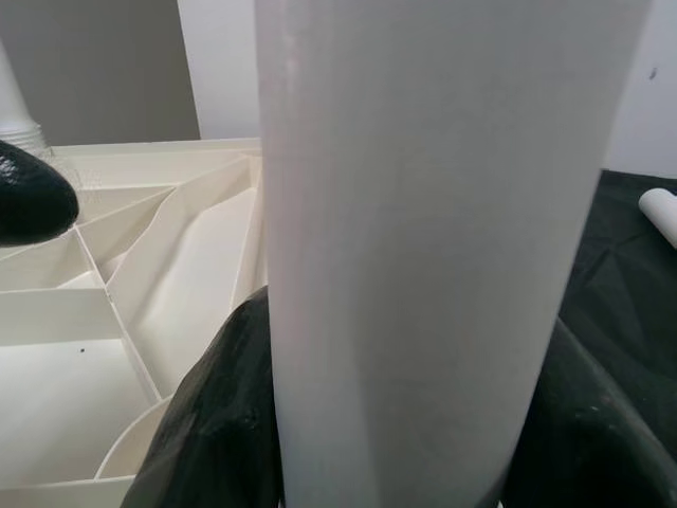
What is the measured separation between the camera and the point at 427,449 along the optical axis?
5.5 centimetres

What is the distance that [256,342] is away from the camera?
6.4 centimetres

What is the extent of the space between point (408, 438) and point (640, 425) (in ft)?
0.098

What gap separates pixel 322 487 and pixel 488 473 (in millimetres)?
23

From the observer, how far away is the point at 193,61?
1.948 ft

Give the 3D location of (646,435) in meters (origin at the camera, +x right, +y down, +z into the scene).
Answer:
(0.039, 0.024, 0.054)

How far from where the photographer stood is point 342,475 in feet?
0.192

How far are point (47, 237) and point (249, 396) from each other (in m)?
0.072

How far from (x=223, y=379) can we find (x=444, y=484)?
0.033 m

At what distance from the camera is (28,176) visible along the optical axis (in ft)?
0.285

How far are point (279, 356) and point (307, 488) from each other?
2.0 centimetres

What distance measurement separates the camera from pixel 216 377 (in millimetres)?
60

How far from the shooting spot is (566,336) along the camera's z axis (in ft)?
0.210

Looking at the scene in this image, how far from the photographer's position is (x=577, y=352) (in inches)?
2.41

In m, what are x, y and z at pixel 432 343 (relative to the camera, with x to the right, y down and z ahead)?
(0.012, 0.012, 0.053)

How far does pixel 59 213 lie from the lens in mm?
91

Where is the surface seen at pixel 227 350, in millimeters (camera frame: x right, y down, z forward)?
(-16, 15, 63)
